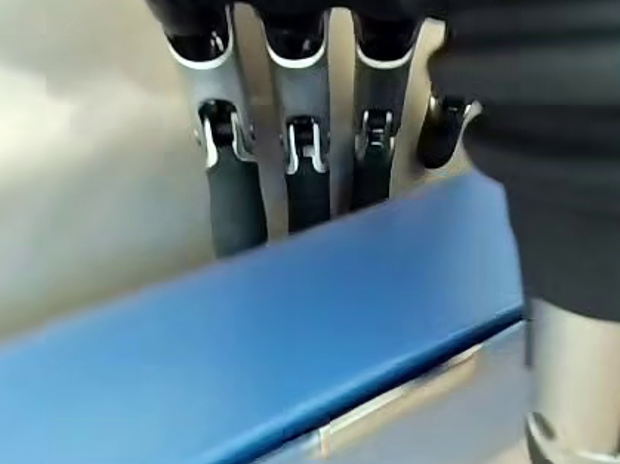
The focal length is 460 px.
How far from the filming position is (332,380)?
0.093 metres

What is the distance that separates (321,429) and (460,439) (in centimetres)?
10.8

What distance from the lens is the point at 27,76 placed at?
11.0cm

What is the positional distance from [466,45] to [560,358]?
0.042 meters

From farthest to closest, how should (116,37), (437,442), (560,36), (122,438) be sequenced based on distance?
(437,442)
(116,37)
(122,438)
(560,36)

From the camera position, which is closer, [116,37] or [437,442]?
[116,37]

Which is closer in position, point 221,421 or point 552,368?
point 552,368

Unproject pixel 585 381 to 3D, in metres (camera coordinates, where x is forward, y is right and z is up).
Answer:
(0.058, 0.037, -0.020)

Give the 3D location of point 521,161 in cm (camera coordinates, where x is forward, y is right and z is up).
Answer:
(5.1, 2.4, 0.8)

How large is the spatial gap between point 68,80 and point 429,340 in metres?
0.102

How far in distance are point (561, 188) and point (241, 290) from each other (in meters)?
0.076

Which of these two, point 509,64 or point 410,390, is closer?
point 509,64

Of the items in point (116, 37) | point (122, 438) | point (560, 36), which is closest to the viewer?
point (560, 36)

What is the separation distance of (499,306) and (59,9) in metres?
0.117

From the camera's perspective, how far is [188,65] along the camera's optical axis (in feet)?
0.363

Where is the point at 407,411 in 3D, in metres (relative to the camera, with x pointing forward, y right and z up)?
(0.114, 0.025, -0.046)

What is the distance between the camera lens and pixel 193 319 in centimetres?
10.5

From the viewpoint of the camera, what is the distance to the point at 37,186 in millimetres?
121

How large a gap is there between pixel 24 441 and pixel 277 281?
0.058 m

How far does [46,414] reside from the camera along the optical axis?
9.2 centimetres

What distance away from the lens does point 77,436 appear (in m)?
0.088

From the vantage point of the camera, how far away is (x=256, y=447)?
86 millimetres

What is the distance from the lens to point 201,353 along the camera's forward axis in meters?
0.098
